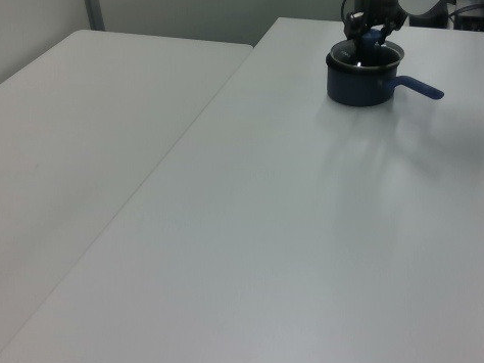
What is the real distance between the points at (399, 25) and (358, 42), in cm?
9.8
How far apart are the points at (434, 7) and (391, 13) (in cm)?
20.4
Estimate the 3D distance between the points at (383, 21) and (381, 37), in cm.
6.8
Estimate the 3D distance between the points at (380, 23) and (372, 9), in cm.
6.8
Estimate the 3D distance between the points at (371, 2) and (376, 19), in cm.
5.4
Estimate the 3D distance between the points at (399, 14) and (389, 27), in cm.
3.4
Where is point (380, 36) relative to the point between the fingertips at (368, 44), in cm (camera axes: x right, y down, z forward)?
2.8, -1.8, -0.4
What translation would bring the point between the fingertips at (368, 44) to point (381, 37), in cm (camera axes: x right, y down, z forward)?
2.9, -1.5, -0.8
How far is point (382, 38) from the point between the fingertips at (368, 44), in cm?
3.5
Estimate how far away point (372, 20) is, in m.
1.366
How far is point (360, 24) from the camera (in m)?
1.397
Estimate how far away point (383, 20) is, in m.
1.383
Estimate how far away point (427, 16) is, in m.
1.165
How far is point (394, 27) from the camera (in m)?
1.418
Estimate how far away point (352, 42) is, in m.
1.442
